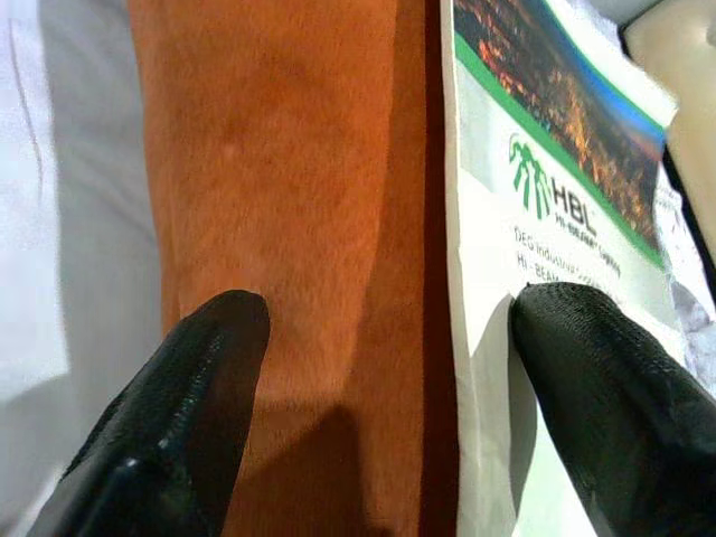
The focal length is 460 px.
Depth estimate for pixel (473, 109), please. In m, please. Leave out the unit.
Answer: 0.128
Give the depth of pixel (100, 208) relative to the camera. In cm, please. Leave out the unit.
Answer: 14.9
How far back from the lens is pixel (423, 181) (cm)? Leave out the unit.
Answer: 11.7
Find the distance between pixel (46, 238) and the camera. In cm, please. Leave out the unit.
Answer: 13.9
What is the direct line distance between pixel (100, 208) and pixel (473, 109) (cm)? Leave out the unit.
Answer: 12.3
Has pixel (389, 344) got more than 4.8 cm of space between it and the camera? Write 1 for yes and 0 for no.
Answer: 1
